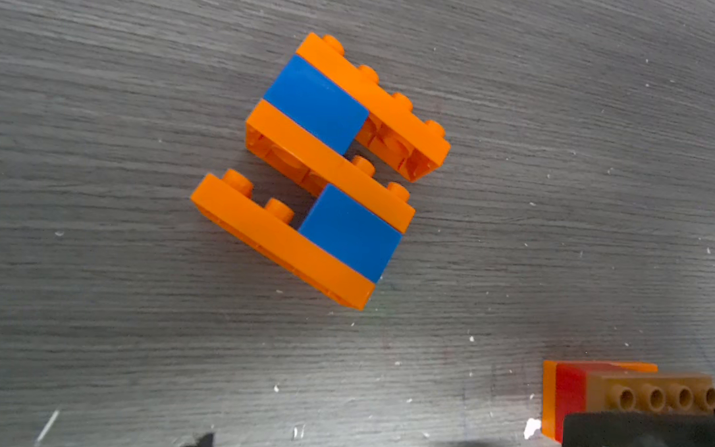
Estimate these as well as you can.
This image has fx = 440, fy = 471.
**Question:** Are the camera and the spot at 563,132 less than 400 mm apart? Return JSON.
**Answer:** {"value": true}

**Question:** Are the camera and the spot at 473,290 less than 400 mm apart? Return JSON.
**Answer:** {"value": true}

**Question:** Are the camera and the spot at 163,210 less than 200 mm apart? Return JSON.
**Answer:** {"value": true}

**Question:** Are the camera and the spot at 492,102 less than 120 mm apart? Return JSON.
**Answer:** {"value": false}

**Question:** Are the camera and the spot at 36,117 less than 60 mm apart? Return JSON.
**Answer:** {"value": false}

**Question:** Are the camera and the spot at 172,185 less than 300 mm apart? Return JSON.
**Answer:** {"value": true}

